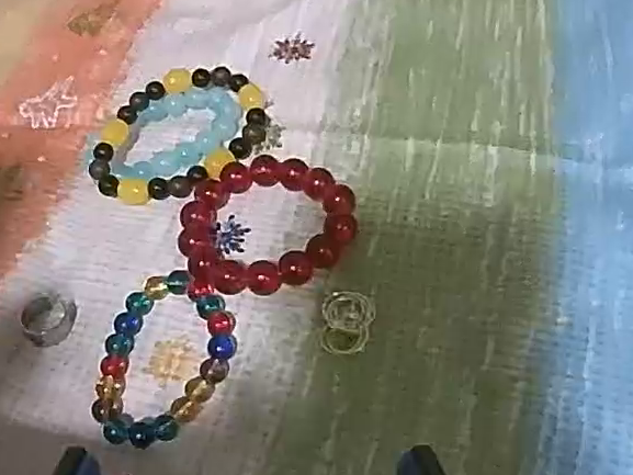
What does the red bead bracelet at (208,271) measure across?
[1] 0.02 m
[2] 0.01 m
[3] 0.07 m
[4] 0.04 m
[3] 0.07 m
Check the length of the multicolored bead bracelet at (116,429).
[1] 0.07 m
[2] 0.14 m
[1] 0.07 m
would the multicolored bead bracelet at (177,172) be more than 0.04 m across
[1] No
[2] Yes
[2] Yes
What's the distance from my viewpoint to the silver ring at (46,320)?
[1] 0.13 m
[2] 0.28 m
[2] 0.28 m
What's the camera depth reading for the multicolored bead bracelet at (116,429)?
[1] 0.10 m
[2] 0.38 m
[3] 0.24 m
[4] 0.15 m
[3] 0.24 m
